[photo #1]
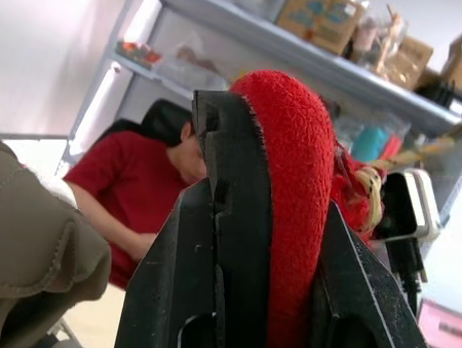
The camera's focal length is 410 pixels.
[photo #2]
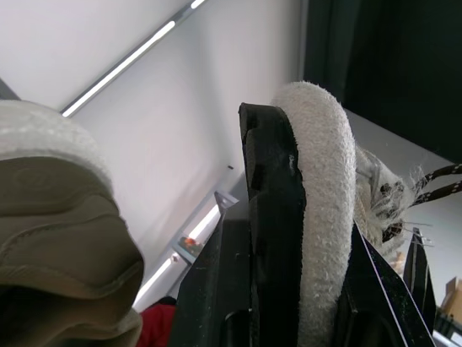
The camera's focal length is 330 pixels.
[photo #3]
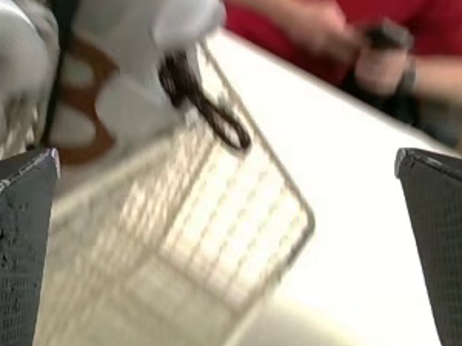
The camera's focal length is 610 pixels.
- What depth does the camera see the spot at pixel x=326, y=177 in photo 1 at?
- 2.8 inches.
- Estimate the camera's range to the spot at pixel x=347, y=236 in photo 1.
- 2.9 inches.
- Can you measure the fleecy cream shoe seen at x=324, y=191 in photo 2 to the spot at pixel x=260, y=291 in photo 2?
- 0.9 inches.
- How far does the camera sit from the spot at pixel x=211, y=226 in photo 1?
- 2.9 inches.
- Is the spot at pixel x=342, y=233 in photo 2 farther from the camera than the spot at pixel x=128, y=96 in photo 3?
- No.
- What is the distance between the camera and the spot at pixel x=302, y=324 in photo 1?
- 2.6 inches.
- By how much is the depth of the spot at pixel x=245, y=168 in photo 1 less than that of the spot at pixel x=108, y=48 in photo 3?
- 5.9 inches.
